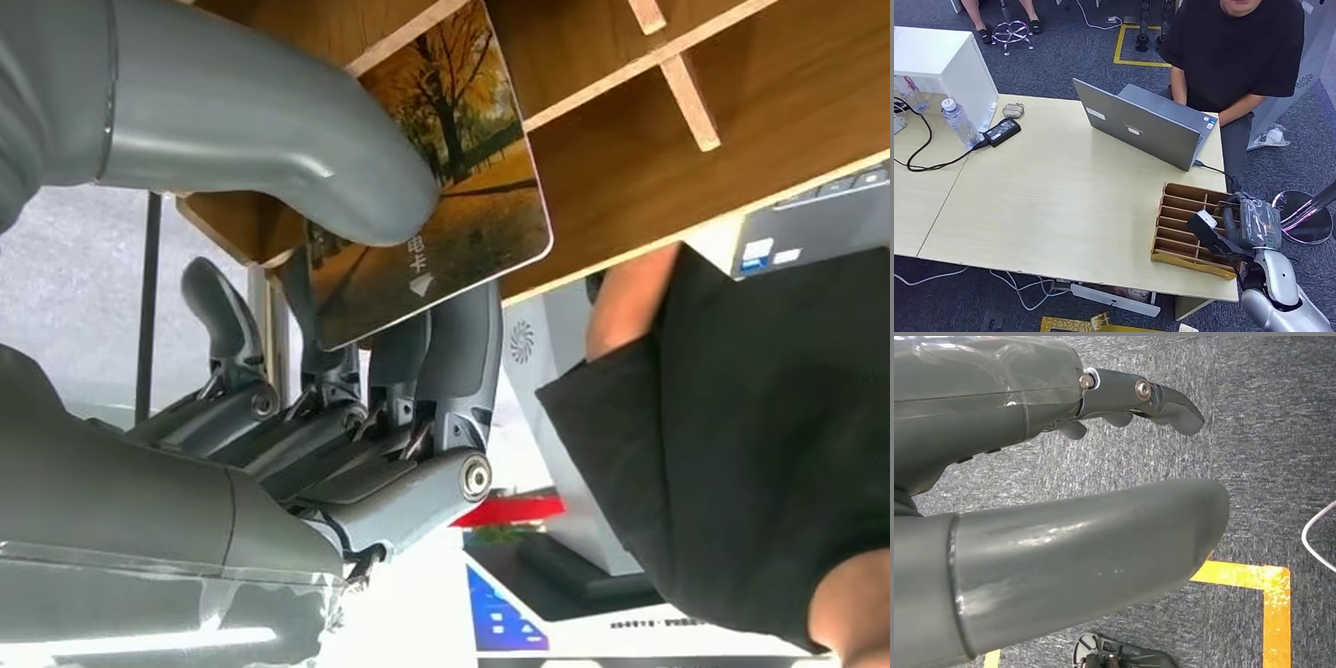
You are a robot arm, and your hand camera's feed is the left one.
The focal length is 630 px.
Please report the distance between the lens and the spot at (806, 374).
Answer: 645 millimetres
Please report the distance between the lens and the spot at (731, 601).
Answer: 637 millimetres
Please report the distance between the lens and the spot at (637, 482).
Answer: 696 millimetres
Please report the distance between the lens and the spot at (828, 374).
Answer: 637 millimetres
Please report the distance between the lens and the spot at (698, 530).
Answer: 656 millimetres
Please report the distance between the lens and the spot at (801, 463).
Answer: 626 millimetres
